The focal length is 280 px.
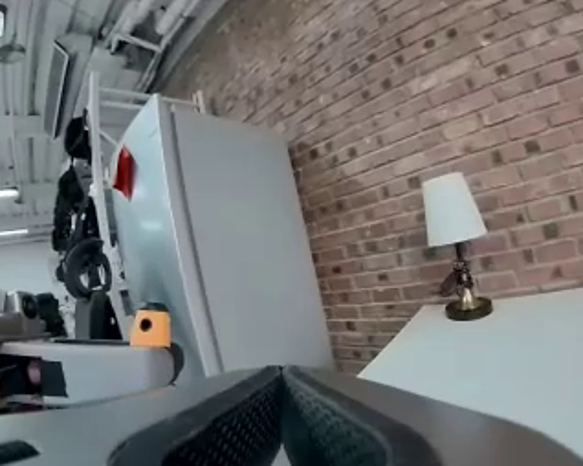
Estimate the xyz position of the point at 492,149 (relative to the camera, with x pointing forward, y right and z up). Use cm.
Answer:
(70.4, 59.9, 24.6)

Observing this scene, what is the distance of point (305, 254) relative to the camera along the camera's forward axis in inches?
42.29

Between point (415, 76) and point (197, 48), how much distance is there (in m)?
1.52

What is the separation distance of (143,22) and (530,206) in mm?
2291

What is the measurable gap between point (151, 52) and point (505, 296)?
260.4 cm

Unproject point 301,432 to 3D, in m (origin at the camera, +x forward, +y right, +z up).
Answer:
(0.085, 0.004, -0.070)

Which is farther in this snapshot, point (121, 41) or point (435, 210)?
point (121, 41)

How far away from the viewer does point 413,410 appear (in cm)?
6.6

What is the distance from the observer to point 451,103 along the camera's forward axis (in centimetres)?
75.9

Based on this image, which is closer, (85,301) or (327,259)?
(85,301)

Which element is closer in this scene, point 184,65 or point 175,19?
point 175,19

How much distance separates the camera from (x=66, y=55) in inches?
54.74

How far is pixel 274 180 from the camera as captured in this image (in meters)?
1.01

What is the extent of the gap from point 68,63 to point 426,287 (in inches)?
102.27

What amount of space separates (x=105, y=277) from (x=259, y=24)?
1385 millimetres

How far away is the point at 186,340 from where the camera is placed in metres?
0.69

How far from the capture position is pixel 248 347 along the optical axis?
0.79m

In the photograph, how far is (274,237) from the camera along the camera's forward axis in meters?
0.96

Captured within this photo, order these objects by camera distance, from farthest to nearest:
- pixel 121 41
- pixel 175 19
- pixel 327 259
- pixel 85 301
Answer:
pixel 121 41, pixel 175 19, pixel 327 259, pixel 85 301

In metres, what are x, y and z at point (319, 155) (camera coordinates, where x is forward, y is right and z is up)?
(1.104, 0.118, 0.320)

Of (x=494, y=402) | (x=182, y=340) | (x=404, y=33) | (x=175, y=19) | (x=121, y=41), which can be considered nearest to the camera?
(x=494, y=402)

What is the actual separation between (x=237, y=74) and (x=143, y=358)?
1.57 m

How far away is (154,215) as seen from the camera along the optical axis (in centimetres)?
72.7
